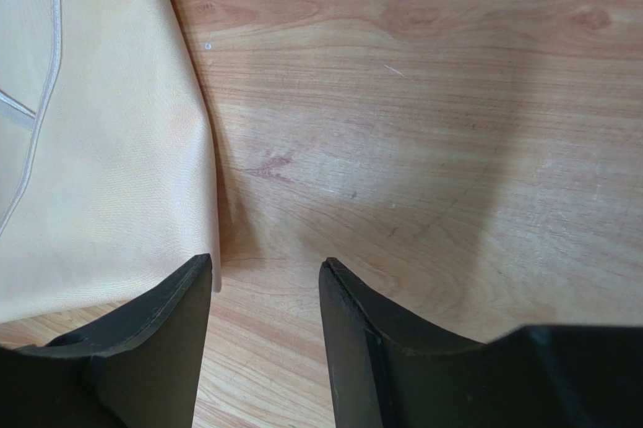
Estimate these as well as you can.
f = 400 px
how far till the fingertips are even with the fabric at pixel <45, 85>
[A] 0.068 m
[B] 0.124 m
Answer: [B] 0.124 m
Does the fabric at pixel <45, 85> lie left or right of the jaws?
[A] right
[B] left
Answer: [B] left
